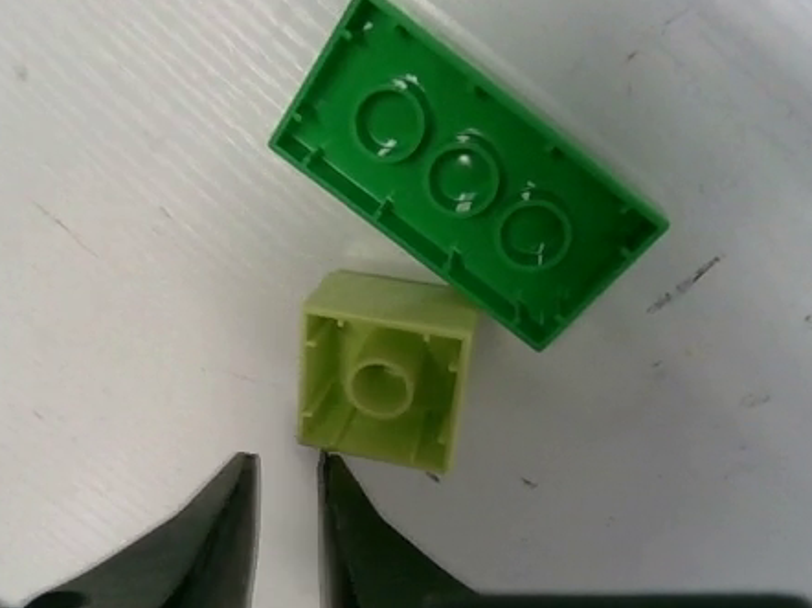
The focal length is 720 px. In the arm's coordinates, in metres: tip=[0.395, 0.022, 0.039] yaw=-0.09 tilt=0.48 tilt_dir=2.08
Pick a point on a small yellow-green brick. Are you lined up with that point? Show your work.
Small yellow-green brick: at (384, 371)
Going straight down, the gripper lands at: (323, 409)
Gap right in the image ~ 0.017 m
Gap up in the image ~ 0.022 m
Image right, in the arm's axes = (cos(yaw), sin(yaw)) = (cos(-0.09), sin(-0.09)) = (0.996, -0.090)
Image up, in the arm's axes = (-sin(yaw), cos(yaw)) = (0.090, 0.996)
Move = gap right * image right + gap up * image up = 0.017 * (0.996, -0.090) + 0.022 * (0.090, 0.996) = (0.019, 0.020) m
New position = tip + move = (0.395, 0.022) + (0.019, 0.020) = (0.414, 0.042) m
Length of the move = sqrt(0.019**2 + 0.020**2) = 0.028 m
Lined up (within 0.02 m)? 0.028 >= 0.02, so no
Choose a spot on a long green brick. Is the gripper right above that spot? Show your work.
Long green brick: at (469, 166)
Going straight down, the gripper lands at: (323, 409)
Gap right in the image ~ 0.029 m
Gap up in the image ~ 0.060 m
Image right, in the arm's axes = (cos(yaw), sin(yaw)) = (cos(-0.09), sin(-0.09)) = (0.996, -0.090)
Image up, in the arm's axes = (-sin(yaw), cos(yaw)) = (0.090, 0.996)
Move = gap right * image right + gap up * image up = 0.029 * (0.996, -0.090) + 0.060 * (0.090, 0.996) = (0.034, 0.057) m
New position = tip + move = (0.395, 0.022) + (0.034, 0.057) = (0.429, 0.079) m
Length of the move = sqrt(0.034**2 + 0.057**2) = 0.066 m
Lined up (within 0.02 m)? 0.066 >= 0.02, so no
